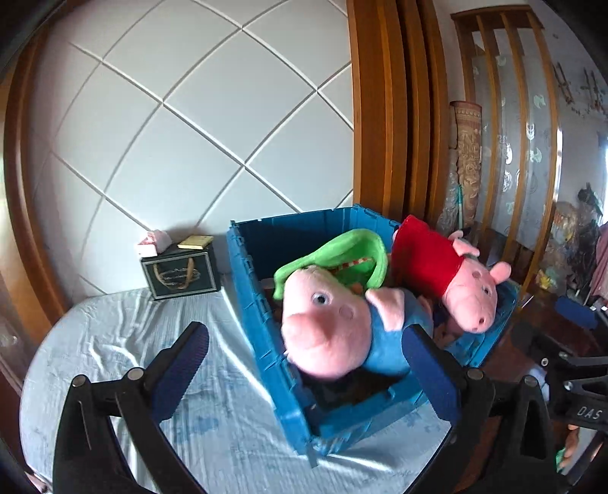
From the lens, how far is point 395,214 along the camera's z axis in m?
0.917

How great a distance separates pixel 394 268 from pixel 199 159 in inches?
29.76

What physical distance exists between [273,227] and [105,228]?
2.351 feet

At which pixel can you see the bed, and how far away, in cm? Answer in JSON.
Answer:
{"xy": [114, 342], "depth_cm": 54.1}

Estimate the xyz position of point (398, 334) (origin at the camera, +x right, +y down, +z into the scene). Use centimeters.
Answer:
(8.8, 7.3, 19.4)

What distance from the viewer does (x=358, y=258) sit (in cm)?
22.8

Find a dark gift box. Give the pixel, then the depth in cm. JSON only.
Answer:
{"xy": [181, 274], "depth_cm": 74.9}

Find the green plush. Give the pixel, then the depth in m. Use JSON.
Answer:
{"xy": [334, 255], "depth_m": 0.220}

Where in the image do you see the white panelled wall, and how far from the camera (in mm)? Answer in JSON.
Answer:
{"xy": [190, 133], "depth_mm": 678}

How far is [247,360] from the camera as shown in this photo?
53.9cm

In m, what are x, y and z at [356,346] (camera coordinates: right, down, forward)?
(0.047, 0.079, 0.190)

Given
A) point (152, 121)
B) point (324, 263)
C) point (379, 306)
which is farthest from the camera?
point (152, 121)

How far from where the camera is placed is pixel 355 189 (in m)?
0.891

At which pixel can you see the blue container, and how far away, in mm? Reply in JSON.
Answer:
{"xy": [266, 304], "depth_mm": 290}

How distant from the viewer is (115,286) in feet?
2.590

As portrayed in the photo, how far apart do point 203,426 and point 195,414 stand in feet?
0.126

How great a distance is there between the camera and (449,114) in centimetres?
79.2

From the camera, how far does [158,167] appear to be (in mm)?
686

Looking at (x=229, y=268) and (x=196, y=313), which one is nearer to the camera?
(x=196, y=313)

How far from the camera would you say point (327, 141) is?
0.847m

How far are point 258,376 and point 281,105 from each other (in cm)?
88.2

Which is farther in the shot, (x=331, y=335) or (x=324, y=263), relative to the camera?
(x=324, y=263)
